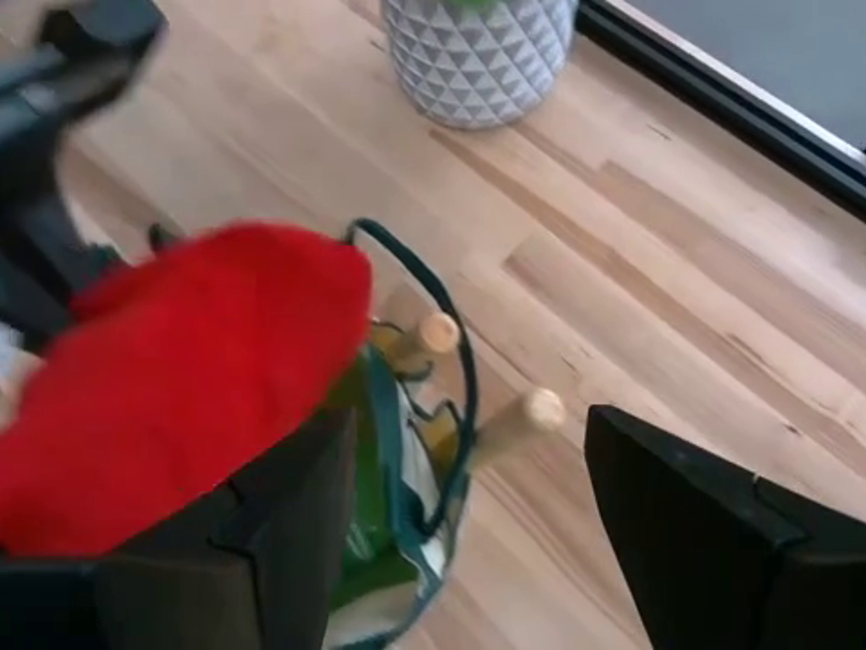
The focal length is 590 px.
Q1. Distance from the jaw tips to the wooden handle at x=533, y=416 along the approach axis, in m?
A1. 0.077 m

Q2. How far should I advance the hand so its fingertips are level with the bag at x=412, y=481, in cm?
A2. 10.9 cm

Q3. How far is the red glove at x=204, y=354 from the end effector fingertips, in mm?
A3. 86 mm

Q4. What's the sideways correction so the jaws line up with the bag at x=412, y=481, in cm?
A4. Left: 1.7 cm

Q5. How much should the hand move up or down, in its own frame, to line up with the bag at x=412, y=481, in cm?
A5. Down: 9.0 cm

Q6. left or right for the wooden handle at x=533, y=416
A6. Right

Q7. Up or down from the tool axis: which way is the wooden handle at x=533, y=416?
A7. Down

